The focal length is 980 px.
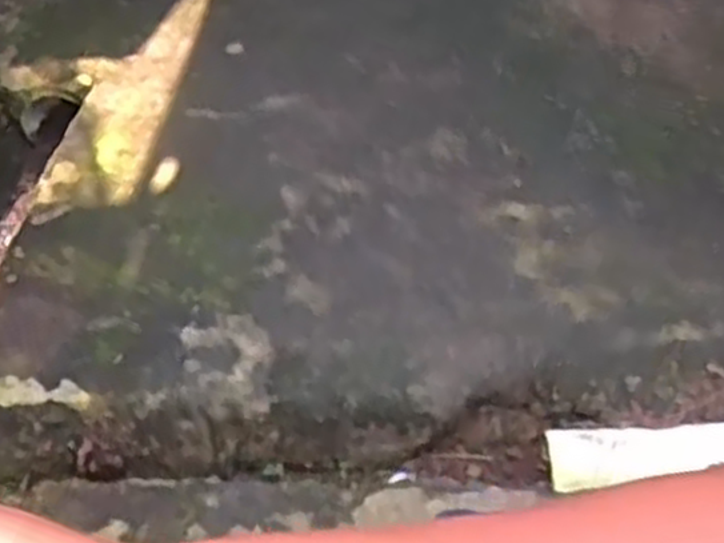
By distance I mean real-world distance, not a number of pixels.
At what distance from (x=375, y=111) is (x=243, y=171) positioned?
0.273 meters

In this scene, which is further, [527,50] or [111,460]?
[527,50]

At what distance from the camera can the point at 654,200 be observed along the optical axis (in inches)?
53.25

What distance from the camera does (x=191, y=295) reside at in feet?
4.132

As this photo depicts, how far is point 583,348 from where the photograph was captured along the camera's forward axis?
3.726 ft

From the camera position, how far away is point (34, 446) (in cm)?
115.0

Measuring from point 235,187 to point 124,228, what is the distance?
0.547ft

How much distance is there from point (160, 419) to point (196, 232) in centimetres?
34.4

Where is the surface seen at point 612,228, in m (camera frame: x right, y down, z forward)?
(0.329, -0.058, 1.308)

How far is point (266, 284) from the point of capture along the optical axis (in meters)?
1.273

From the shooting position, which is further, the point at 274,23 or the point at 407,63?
the point at 274,23

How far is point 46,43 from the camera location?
1.852 meters

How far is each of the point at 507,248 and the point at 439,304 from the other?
0.125 meters

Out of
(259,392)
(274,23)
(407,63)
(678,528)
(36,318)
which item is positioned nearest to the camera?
(678,528)

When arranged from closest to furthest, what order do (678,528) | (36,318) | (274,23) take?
(678,528), (36,318), (274,23)

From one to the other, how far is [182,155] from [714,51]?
0.913 meters

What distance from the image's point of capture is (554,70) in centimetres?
158.9

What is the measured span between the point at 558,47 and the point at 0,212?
3.316ft

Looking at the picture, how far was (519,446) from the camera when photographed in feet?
3.834

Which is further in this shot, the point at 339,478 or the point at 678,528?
the point at 339,478

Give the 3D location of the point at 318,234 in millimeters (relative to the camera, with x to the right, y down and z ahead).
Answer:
(-61, -52, 1332)

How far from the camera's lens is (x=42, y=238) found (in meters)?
1.370

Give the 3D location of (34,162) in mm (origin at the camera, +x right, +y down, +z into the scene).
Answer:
(-616, -206, 1816)
